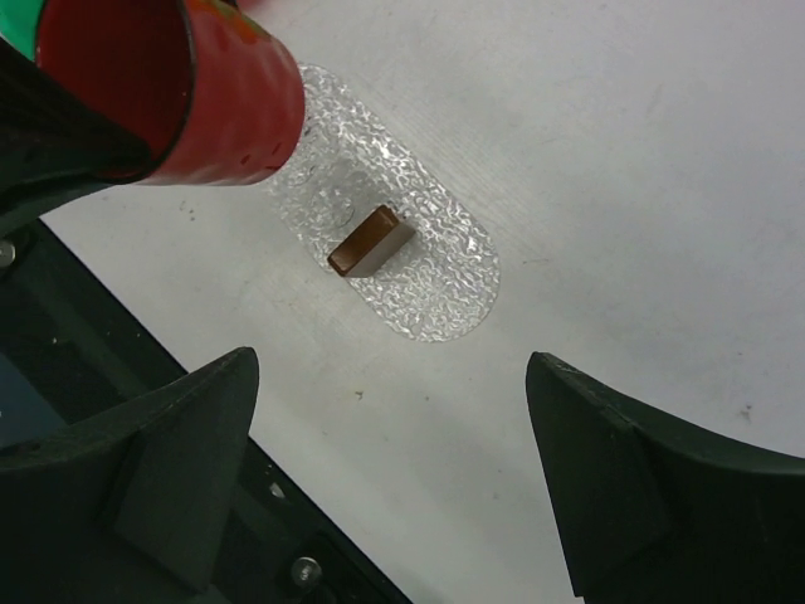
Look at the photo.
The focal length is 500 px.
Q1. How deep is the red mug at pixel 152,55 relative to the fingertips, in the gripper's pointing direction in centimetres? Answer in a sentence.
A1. Only counting the approach direction, the red mug at pixel 152,55 is forward of the fingertip plane by 16.6 cm.

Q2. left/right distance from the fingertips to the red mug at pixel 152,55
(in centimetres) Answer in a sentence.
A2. Compared with the fingertips, the red mug at pixel 152,55 sits off to the side by 11.9 cm left.

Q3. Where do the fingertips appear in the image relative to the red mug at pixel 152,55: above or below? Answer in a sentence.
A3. In the image, the fingertips are below the red mug at pixel 152,55.

